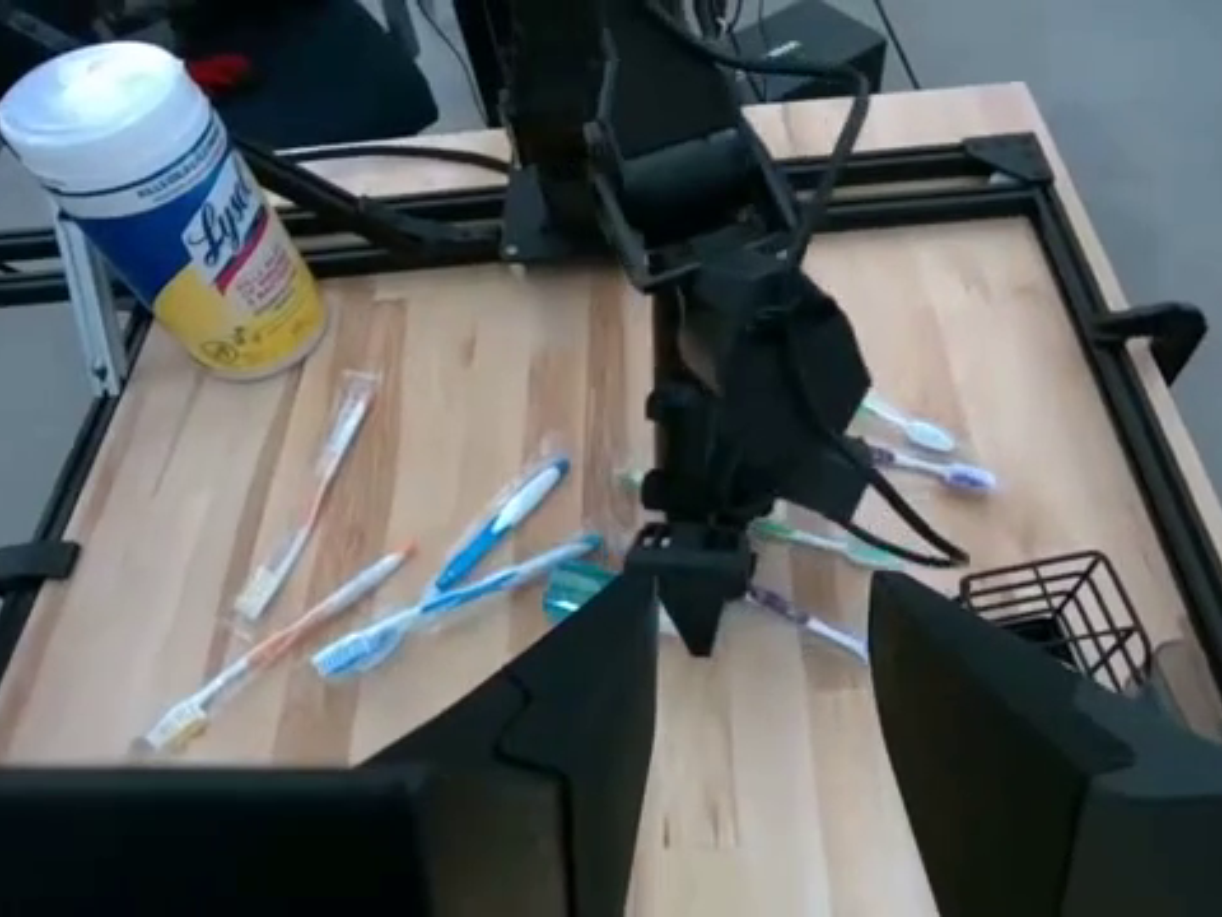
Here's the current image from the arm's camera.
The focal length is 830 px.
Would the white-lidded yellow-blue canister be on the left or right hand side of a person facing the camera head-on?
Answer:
right
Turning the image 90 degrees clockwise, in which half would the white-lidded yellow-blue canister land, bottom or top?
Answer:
top
